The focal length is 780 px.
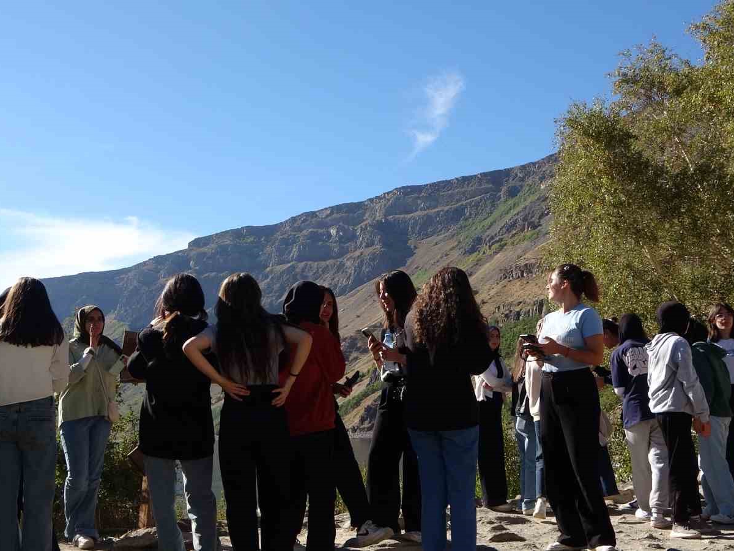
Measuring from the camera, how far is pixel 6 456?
4687 mm

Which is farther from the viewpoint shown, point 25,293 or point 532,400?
point 532,400

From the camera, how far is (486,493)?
7689 mm

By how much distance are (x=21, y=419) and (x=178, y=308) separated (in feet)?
3.78

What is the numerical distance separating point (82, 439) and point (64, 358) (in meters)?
1.54

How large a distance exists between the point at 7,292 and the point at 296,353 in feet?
6.21

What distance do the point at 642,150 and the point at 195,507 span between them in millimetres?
20382

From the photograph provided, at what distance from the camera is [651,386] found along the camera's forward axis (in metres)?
6.37

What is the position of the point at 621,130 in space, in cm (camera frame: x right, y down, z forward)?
(687, -392, 2117)

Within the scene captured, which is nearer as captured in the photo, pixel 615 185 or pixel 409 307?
pixel 409 307

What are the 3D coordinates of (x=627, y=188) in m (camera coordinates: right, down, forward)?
(7.00, -2.35, 21.13)

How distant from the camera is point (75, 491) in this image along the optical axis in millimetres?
6127

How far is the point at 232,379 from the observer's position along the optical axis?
439cm

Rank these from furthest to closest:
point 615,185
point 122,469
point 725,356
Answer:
point 615,185 → point 122,469 → point 725,356

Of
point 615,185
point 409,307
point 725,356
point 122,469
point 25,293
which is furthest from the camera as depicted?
point 615,185

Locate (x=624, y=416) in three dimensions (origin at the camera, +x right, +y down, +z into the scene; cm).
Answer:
(225, 123, 686)

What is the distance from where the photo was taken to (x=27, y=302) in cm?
474

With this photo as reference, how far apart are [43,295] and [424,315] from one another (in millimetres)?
2364

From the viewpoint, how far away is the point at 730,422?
724 centimetres

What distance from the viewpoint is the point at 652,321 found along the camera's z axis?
2077 centimetres

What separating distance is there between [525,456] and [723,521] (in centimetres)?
183

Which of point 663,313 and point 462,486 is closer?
point 462,486

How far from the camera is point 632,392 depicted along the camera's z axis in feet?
22.2
